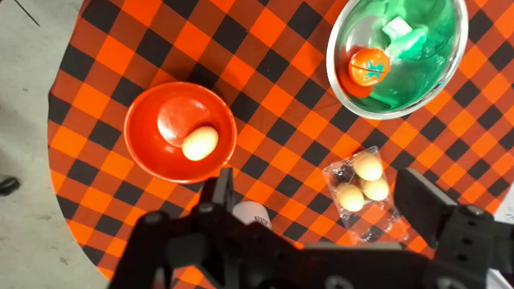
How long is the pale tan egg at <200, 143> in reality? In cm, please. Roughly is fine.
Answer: 6 cm, roughly.
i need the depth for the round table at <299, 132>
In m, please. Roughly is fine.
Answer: The round table at <299, 132> sits about 0.52 m away.
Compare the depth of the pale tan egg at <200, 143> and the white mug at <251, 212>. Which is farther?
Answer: Farther: the white mug
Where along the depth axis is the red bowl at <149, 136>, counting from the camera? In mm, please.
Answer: 477 mm, roughly.
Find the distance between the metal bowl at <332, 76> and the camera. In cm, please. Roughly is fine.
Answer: Roughly 41 cm from the viewpoint.
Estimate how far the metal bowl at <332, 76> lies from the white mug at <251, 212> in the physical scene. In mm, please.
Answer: It comes to 279 mm.
